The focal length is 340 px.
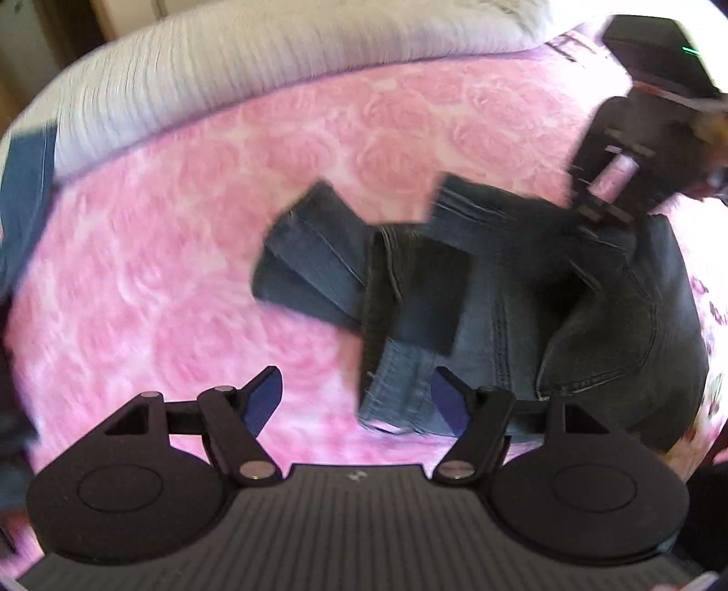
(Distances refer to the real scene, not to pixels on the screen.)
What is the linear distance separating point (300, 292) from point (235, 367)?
9.3cm

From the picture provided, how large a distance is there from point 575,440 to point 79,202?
66.0 centimetres

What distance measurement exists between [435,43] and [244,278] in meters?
0.55

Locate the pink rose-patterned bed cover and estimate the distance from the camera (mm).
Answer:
[182,237], 359 mm

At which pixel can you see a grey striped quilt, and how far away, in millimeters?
[273, 59], 449 millimeters

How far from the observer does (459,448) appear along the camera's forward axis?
6.6 centimetres

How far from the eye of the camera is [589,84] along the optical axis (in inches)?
21.17

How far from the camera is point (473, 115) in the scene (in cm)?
45.3

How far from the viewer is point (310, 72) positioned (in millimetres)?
488

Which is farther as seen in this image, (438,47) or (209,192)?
(438,47)

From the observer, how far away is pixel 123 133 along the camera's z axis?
43.0 cm

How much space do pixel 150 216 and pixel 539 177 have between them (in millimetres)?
519

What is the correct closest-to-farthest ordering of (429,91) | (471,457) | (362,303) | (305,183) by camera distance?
(471,457), (362,303), (305,183), (429,91)

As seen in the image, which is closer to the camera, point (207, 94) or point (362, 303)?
point (362, 303)

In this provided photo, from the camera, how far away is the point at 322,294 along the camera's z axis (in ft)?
1.02

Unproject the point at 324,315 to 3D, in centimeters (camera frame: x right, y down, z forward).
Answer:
(-3.3, 2.4, 30.4)

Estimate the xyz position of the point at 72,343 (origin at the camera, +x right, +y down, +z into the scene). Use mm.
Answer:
(-349, 66, 295)

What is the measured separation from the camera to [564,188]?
1.241 ft

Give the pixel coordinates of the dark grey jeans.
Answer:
[501,291]

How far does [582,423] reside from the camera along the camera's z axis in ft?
0.24
